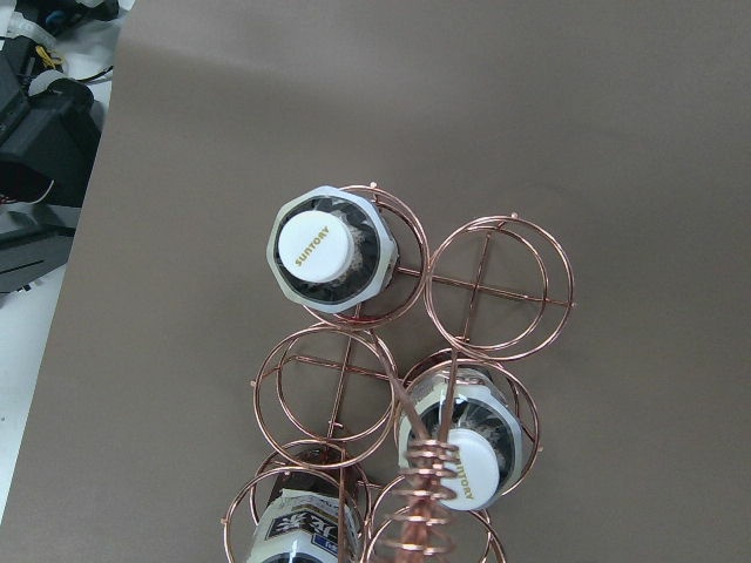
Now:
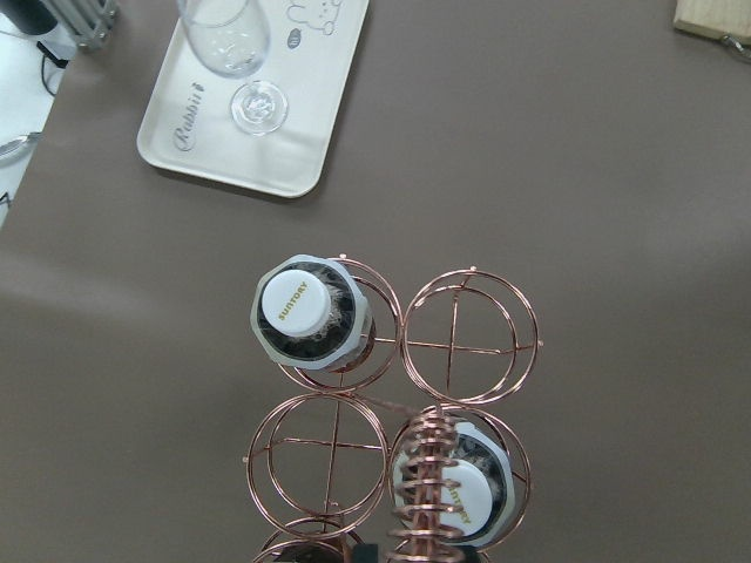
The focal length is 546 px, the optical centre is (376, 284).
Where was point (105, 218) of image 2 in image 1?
out of view
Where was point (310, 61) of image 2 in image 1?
out of view
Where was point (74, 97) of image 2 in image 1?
out of view
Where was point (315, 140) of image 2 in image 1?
out of view
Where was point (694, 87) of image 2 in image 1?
out of view
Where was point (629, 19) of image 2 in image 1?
out of view
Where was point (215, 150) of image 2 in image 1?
out of view
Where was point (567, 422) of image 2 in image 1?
out of view
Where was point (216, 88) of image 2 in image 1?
out of view
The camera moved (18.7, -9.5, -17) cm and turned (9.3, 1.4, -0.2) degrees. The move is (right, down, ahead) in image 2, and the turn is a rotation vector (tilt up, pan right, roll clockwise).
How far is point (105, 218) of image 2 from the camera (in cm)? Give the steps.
Match in image 1: out of view, so can't triangulate
Depth ≈ 59.7 cm
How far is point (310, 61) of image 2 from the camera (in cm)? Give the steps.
Match in image 1: out of view, so can't triangulate
Depth ≈ 61.2 cm
